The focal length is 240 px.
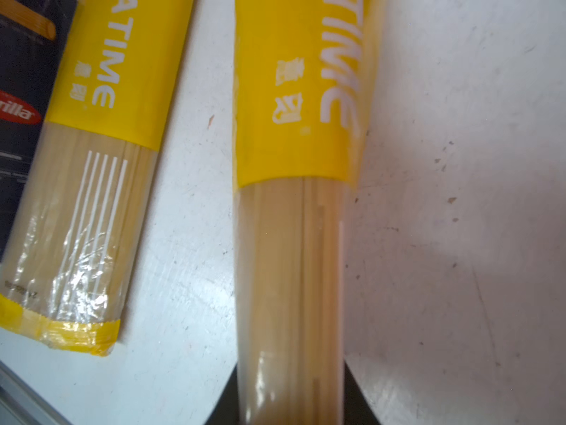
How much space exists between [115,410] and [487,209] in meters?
0.25

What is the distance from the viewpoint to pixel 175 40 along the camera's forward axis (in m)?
0.15

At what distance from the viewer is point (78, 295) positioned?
144mm

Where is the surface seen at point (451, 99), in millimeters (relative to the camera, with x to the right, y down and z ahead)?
(88, -55, 123)

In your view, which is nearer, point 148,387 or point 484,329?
point 484,329

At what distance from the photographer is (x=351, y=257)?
0.422ft

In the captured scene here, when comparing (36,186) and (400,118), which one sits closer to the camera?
(400,118)

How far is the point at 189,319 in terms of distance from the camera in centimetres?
14.8

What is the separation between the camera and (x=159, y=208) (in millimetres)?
159

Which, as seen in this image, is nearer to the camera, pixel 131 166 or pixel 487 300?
pixel 487 300

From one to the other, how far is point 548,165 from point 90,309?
0.839ft

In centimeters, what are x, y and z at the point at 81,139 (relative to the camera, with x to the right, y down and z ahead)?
(-12.2, -4.2, 14.6)

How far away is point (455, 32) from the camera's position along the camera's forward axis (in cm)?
12.5

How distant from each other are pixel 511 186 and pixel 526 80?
1.97 inches

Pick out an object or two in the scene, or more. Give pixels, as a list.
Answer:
- yellow-ended PASTATIME bag (291, 239)

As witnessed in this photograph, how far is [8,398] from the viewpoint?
18.1 cm

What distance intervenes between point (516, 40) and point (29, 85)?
293mm

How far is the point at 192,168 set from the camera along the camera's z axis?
0.15 m
